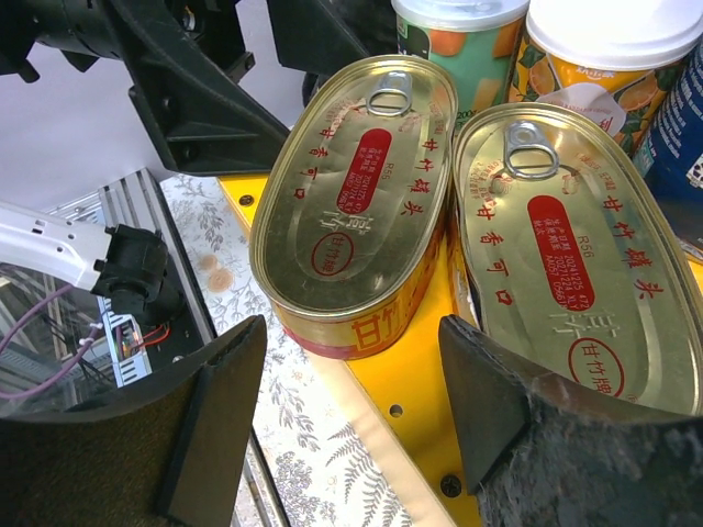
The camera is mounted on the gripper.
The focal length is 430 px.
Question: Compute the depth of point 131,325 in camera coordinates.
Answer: 59.4 centimeters

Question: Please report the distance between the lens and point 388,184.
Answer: 16.8 centimeters

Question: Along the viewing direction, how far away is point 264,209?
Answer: 16.6 centimeters

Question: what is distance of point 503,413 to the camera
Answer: 8.4 centimeters

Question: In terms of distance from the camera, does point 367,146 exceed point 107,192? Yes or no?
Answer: no

